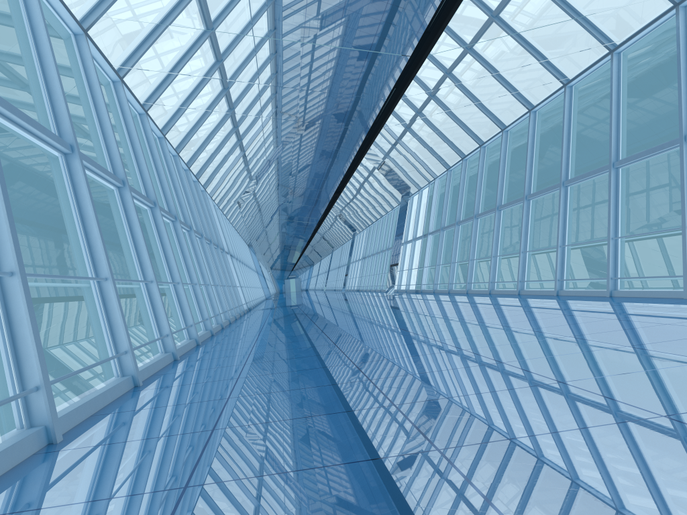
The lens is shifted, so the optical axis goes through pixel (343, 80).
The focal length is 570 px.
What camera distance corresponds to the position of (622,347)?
4.35m

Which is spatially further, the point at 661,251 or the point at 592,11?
the point at 661,251

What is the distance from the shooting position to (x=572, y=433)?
236 centimetres

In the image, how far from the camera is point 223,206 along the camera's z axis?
23605mm

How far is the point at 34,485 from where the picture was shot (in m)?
2.44

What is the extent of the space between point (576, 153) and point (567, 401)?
3730cm

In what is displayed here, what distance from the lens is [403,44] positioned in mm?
7598

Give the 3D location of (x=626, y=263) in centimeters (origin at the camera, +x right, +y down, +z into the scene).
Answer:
(1701, 1103, 3416)

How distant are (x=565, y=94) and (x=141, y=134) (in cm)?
1882

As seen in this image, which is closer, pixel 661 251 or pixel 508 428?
pixel 508 428

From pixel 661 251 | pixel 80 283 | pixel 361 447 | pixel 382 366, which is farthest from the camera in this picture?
pixel 661 251

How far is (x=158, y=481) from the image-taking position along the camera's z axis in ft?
7.58

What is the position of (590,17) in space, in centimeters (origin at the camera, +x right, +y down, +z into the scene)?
(374, -96, 860)

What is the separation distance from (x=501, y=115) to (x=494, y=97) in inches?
101

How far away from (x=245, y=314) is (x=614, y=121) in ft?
44.8

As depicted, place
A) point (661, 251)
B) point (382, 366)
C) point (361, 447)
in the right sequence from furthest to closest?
point (661, 251)
point (382, 366)
point (361, 447)

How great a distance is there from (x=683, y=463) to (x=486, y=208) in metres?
33.9

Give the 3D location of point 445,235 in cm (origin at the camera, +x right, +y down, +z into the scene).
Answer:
(661, 999, 3672)

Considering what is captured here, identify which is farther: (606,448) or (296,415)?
(296,415)

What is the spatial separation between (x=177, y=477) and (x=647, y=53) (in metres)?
48.3

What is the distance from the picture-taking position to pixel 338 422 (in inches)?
116

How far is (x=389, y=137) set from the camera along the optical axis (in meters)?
12.7

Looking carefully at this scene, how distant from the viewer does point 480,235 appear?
110 feet
